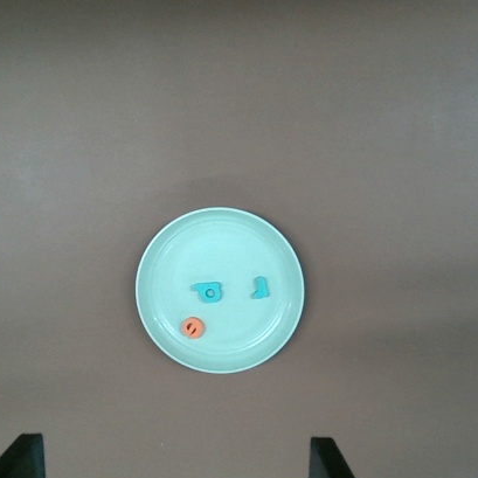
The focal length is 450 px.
How far off are the gripper fingertips from the plate located at (x=220, y=281)? Tell me briefly.
approx 39.3 cm
